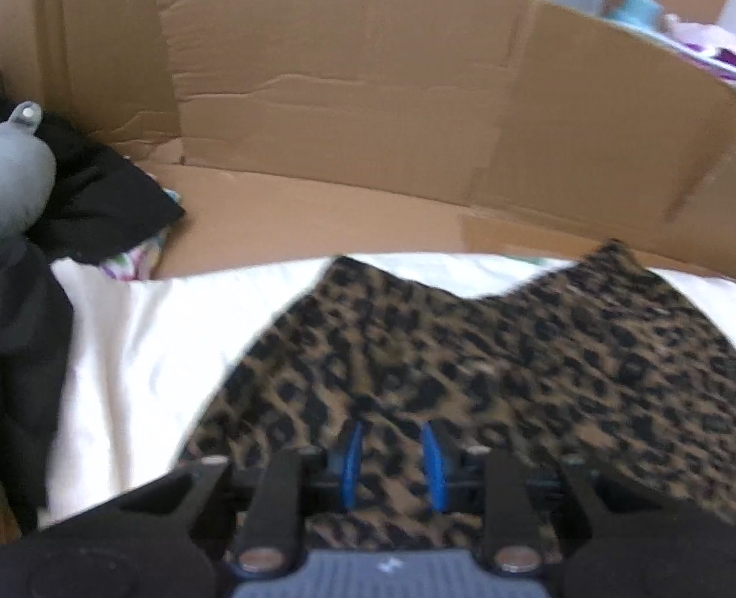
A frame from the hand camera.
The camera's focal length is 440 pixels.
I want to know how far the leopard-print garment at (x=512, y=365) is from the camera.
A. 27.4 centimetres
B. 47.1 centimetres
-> A. 27.4 centimetres
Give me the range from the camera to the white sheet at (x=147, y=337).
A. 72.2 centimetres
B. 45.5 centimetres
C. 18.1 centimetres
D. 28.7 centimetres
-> D. 28.7 centimetres
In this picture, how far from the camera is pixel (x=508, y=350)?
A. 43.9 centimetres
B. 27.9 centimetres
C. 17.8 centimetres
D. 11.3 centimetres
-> B. 27.9 centimetres
